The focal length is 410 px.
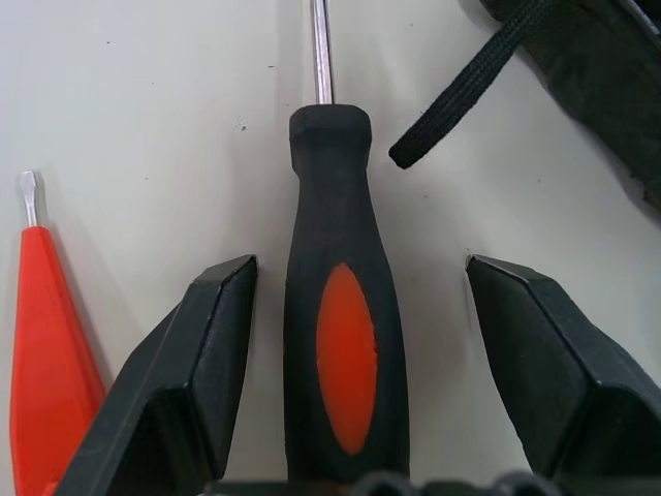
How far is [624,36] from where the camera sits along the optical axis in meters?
0.094

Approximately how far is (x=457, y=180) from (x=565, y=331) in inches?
2.24

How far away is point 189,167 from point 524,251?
0.092 m

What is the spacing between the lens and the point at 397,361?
7.7cm

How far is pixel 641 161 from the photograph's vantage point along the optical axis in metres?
0.105

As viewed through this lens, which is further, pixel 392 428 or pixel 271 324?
pixel 271 324

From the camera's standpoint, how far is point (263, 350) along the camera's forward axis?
93mm

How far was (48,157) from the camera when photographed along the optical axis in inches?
4.42

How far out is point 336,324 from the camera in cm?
7.7

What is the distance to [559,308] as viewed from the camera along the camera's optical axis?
0.226ft

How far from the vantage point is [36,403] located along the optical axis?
0.282ft

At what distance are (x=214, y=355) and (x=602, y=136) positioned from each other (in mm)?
117

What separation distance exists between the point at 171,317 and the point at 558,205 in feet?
0.332

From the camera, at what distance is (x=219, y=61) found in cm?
12.5

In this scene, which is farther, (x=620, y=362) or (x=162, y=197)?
(x=162, y=197)

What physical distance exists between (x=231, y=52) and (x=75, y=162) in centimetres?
5.6

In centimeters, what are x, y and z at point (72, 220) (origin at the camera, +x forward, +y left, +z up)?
(10.6, 6.7, 0.8)

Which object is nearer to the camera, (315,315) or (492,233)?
(315,315)

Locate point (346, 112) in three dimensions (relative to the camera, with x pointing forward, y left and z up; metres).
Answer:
(0.100, -0.004, 0.034)

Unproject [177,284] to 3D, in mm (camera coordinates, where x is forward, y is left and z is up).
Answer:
(100, 38, -9)

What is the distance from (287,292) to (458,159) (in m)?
0.062

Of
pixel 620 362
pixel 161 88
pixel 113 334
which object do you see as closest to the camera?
pixel 620 362

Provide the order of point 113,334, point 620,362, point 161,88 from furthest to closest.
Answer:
point 161,88, point 113,334, point 620,362
